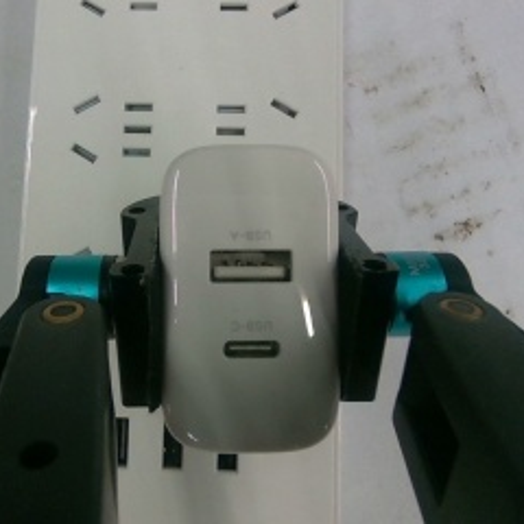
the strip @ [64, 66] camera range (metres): 0.13
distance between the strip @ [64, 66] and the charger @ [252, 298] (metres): 0.09
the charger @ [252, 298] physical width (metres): 0.03
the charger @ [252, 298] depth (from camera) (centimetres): 9
